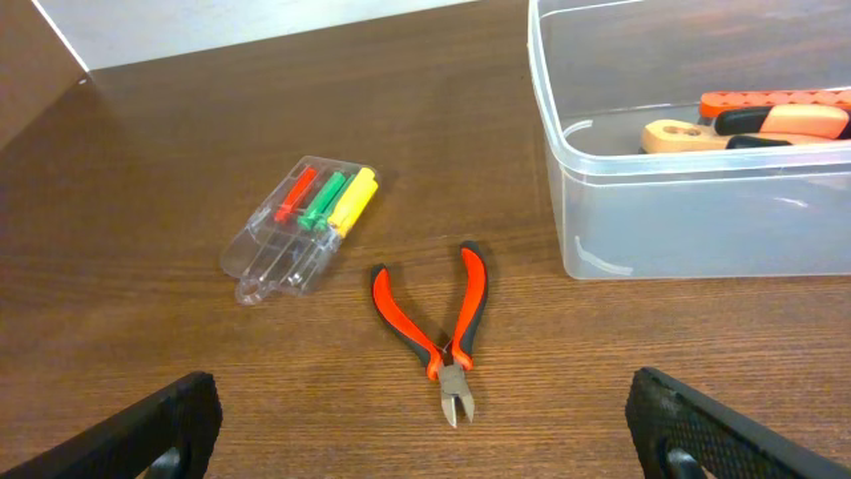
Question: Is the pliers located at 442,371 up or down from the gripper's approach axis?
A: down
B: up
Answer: A

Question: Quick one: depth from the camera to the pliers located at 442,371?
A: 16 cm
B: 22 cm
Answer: B

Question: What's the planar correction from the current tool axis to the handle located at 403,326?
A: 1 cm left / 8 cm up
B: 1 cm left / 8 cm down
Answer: B

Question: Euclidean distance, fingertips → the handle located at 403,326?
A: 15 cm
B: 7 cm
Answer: A

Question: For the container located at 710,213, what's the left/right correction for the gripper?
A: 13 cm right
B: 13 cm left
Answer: A

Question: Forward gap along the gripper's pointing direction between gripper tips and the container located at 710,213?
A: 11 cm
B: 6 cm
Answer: A

